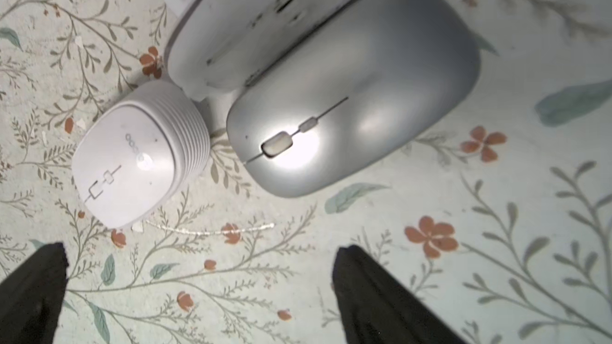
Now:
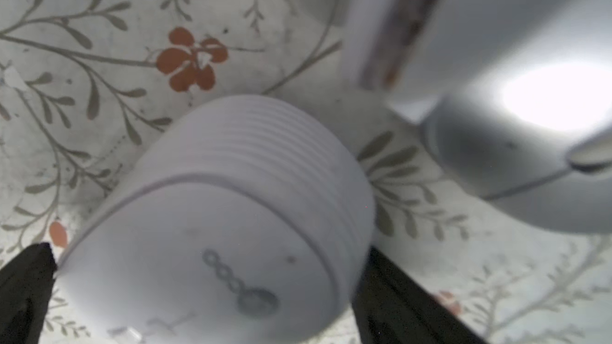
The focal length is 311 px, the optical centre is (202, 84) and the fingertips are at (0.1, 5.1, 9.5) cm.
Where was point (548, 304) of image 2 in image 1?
[278, 249]
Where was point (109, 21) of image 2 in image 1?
[126, 32]
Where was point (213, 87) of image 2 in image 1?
[159, 78]
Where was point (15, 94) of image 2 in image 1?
[77, 48]
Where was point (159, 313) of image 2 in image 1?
[108, 167]
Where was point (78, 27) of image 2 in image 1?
[113, 30]
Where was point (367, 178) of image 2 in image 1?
[210, 143]
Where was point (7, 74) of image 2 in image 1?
[76, 38]
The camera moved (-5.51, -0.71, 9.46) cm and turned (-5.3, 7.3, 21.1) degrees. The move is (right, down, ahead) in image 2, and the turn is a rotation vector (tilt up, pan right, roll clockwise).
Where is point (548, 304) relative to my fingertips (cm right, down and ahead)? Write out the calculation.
Match in image 1: (278, 249)
Lens distortion: small
Corrected for the turn = (278, 249) rotated by (5.3, -7.3, -21.1) degrees = (281, 182)
Parallax in x = 281 - 548 = -267 px
Pixels from centre = 281 - 202 = 79 px
Depth = (focal length × move right - pixels from centre × move ahead) / parallax = (311 × (-5.51) - 79 × 9.46) / (-267) = (-1713.61 - 747.34) / (-267) = -2460.95 / (-267) = 9.2 cm
Right of the camera ≈ 10.3 cm
Down from the camera ≈ 6.1 cm
From the fingertips = (right, down, depth) - fingertips = (10.3, 6.1, 9.2) - (0.1, 5.1, 9.5) = (10.2, 1.0, -0.3) cm
Between the fingers? no
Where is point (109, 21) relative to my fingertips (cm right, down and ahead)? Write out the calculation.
Match in image 1: (126, 32)
Lens distortion: small, but non-square pixels can throw off triangulation
Estimated depth ≈ 8.9 cm
Right of the camera = (x - centre x) × depth / focal length = (109 - 202) × 8.9 / 311 = -2.7 cm
Down from the camera = (y - centre y) × depth / focal length = (21 - 84) × 8.9 / 311 = -1.8 cm
From the fingertips = (right, down, depth) - fingertips = (-2.7, -1.8, 8.9) - (0.1, 5.1, 9.5) = (-2.8, -6.9, -0.6) cm
Between the fingers? no
